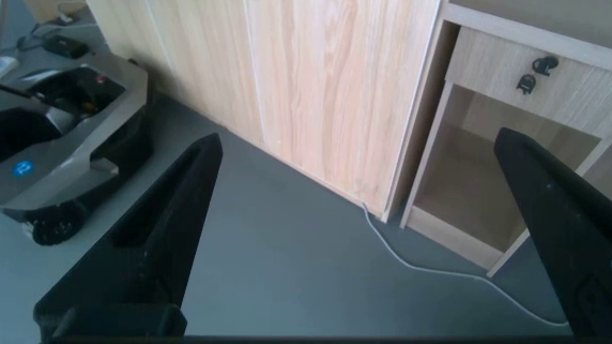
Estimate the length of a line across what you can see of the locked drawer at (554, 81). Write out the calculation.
Physical span ≈ 10.1 cm
Edge pixels: (544, 116), (562, 58)
Apparent span = √((562 − 544)² + (116 − 58)²) = 61 px
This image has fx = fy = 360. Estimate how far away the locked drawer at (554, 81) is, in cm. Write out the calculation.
Depth = focal length × physical span / apparent span = 360 × 10.1 / 61 = 59.6 cm
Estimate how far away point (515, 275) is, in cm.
97.4
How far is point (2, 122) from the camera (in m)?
0.988
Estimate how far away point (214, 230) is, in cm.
104.4
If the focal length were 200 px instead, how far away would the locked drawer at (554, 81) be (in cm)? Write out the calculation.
Depth = focal length × physical span / apparent span = 200 × 10.1 / 61 = 33.1 cm
